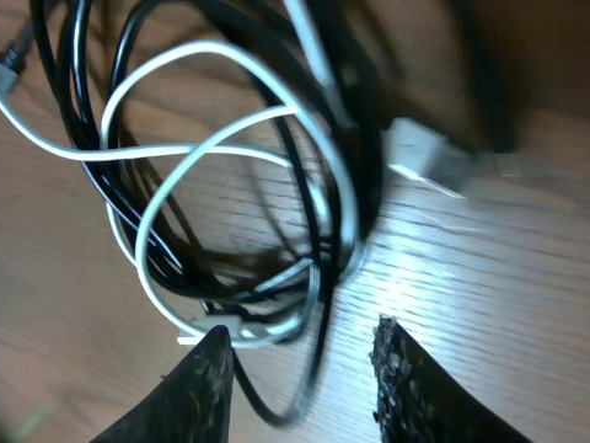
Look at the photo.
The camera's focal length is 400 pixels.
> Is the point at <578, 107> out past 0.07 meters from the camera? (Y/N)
Y
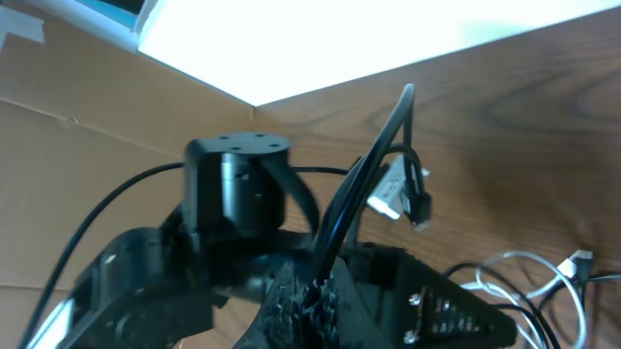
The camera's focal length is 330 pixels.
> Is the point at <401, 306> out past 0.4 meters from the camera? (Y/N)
N
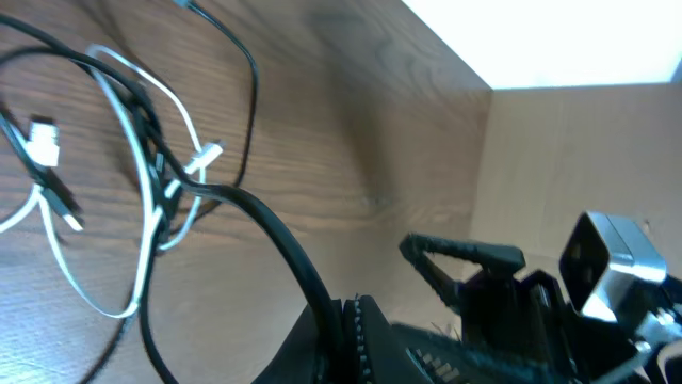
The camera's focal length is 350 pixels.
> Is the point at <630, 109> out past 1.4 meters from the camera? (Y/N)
N
